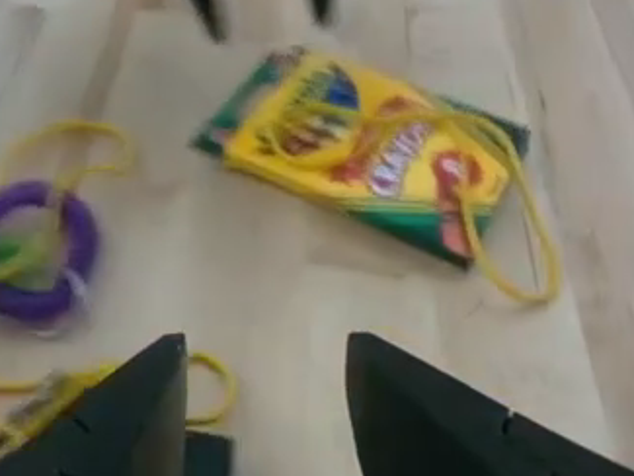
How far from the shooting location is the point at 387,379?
90 millimetres

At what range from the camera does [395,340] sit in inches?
8.18

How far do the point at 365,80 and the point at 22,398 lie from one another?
0.179m

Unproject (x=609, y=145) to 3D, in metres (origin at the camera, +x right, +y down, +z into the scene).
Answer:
(0.114, -0.037, 0.272)

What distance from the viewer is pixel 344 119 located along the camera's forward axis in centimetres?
25.0

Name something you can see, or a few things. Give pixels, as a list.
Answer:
- yellow band (502,209)

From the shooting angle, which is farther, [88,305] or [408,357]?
[88,305]

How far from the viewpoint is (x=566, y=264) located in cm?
23.4

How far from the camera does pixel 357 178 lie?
0.234 m

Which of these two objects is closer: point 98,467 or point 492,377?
point 98,467

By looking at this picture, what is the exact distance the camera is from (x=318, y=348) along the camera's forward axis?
203mm

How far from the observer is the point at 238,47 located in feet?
0.949

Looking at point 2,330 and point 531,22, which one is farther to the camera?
point 531,22

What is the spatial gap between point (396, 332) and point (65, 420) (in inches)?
5.96

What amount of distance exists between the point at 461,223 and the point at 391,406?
145mm

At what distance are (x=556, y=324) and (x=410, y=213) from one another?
0.059m

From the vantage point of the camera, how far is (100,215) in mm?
224

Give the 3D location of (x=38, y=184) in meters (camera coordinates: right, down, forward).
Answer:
(-0.100, -0.019, 0.214)
